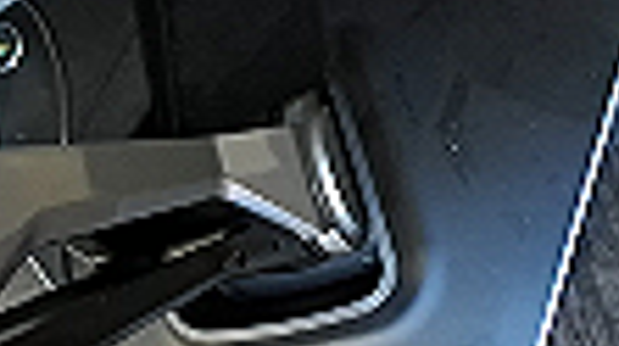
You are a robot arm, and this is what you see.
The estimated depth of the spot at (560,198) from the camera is 35.0 centimetres.
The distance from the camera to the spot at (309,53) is 45.3 centimetres.
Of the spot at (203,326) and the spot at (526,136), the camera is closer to the spot at (526,136).
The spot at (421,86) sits 38.8 centimetres from the camera.
